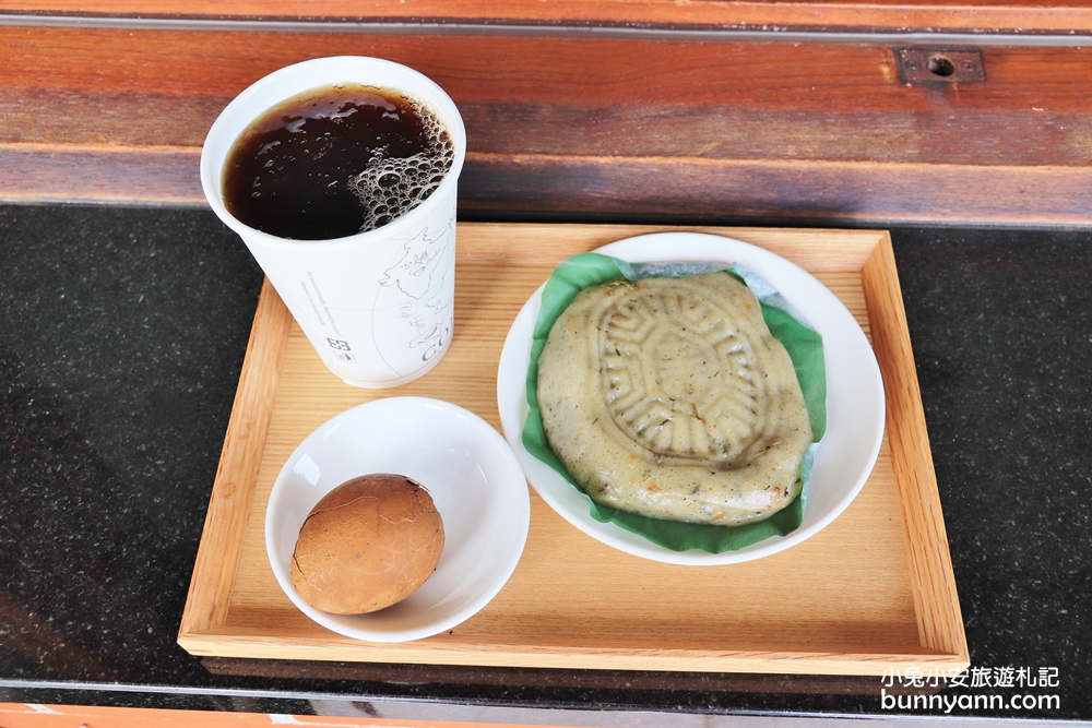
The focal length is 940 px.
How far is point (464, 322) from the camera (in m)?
0.387
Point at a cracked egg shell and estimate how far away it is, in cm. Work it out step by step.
Location: (367, 545)
Endpoints: (299, 594), (431, 498)
Apparent span = sqrt((431 - 299)^2 + (594 - 498)^2) = 163 px
Real span: about 5.1 cm
Depth = focal length * real span / apparent span = 940 * 5.1 / 163 = 29.4 cm
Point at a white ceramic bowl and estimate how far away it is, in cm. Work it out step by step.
Location: (841, 400)
Endpoints: (500, 409), (880, 390)
Apparent span = sqrt((880 - 500)^2 + (409 - 390)^2) = 380 px
Real span: about 14.1 cm
Depth = focal length * real span / apparent span = 940 * 14.1 / 380 = 34.9 cm
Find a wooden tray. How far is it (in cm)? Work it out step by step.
Location: (577, 573)
Endpoints: (216, 486), (942, 529)
Apparent span = sqrt((942 - 216)^2 + (529 - 486)^2) = 727 px
Real span: about 25.6 cm
Depth = focal length * real span / apparent span = 940 * 25.6 / 727 = 33.1 cm
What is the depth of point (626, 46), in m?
0.402
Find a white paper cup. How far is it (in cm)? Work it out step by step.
Location: (361, 272)
Endpoints: (296, 66), (404, 383)
Apparent span = sqrt((404 - 296)^2 + (383 - 66)^2) = 335 px
Real span: about 11.3 cm
Depth = focal length * real span / apparent span = 940 * 11.3 / 335 = 31.7 cm
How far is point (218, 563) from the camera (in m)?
0.327
